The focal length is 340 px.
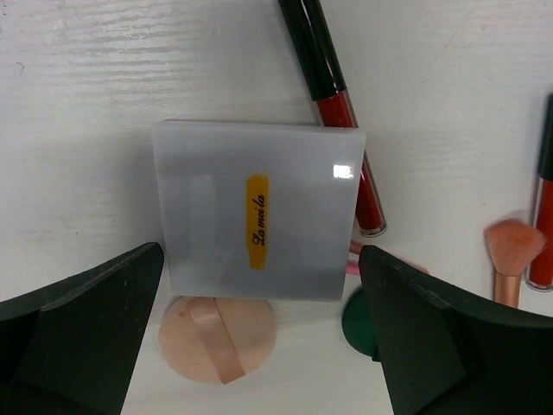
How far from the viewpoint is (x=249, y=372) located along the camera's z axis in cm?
17.6

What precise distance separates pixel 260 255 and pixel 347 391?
0.126 m

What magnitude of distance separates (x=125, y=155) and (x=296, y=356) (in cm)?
13.7

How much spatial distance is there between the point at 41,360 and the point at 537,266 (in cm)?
21.8

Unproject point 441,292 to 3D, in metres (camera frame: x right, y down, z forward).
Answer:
(0.045, 0.021, 0.090)

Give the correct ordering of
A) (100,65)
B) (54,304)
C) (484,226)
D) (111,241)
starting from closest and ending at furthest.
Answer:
(54,304), (100,65), (111,241), (484,226)

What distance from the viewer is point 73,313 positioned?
3.35 inches

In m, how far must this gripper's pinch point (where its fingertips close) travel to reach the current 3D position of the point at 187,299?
0.042

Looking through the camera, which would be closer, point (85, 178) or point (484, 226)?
point (85, 178)

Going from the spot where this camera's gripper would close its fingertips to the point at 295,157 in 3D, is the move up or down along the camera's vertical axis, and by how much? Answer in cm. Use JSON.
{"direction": "up", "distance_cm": 3.7}

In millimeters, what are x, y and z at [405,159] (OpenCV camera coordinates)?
(58, -24, 148)

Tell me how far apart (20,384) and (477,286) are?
0.664ft

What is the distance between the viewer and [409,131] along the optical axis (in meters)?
0.143

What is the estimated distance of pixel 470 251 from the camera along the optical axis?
174mm

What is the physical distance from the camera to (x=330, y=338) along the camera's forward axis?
0.186 metres

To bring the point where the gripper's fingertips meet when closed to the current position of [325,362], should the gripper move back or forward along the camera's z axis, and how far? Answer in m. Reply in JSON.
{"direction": "forward", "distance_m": 0.044}

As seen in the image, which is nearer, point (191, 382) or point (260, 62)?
point (260, 62)

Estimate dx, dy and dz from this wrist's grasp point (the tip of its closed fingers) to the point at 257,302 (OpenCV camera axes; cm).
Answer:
(-0.2, 2.6, 1.2)

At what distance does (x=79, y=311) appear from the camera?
8.7cm

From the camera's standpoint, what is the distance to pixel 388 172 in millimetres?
149

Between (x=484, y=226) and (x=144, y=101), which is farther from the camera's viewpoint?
(x=484, y=226)

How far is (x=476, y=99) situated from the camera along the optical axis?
14.1 centimetres

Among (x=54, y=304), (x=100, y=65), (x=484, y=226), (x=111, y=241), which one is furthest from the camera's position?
(x=484, y=226)

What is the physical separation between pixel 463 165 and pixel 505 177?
24mm

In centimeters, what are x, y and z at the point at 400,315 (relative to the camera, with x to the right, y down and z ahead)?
(3.9, 3.1, 10.4)

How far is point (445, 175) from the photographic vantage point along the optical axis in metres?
0.154

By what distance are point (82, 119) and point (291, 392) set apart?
18.1 centimetres
